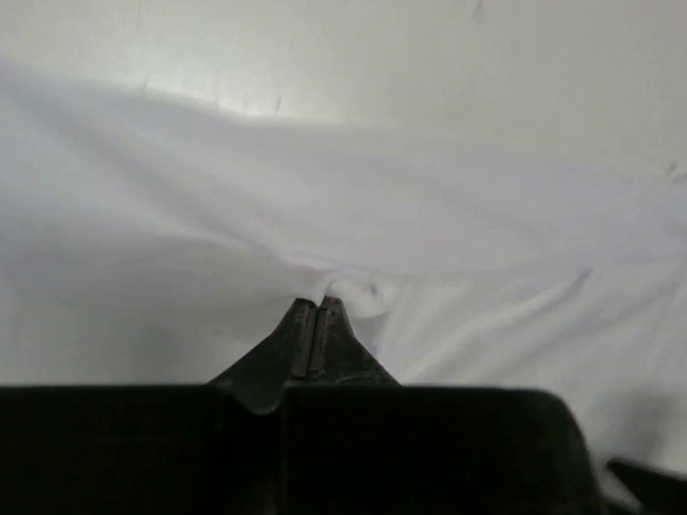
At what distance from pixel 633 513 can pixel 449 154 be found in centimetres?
25.8

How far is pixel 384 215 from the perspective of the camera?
278 mm

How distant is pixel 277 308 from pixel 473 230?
0.441 ft

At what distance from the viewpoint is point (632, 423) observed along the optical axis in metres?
0.386

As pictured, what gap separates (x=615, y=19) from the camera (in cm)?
31.6

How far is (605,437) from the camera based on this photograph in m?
0.377

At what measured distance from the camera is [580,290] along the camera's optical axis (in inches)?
13.48

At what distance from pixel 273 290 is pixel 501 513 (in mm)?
237

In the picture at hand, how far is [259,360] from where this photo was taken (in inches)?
3.63

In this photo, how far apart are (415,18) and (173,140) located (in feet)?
0.497

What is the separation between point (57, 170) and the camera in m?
0.216

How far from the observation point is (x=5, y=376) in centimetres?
22.1

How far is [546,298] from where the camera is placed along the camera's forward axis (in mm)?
332

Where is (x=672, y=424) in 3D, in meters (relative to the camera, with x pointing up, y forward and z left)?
(-0.144, 0.405, -0.284)

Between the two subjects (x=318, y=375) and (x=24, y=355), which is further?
(x=24, y=355)

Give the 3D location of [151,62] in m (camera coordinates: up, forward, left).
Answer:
(0.094, 0.222, 0.093)

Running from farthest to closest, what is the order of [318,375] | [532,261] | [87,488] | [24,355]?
[532,261] > [24,355] > [318,375] > [87,488]

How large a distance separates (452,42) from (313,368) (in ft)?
0.817

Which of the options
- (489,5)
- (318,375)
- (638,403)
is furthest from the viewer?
(638,403)

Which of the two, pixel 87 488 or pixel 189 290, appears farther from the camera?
pixel 189 290

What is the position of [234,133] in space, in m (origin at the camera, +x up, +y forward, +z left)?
(0.064, 0.241, 0.056)

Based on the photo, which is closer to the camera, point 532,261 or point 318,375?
point 318,375

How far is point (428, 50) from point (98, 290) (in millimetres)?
223
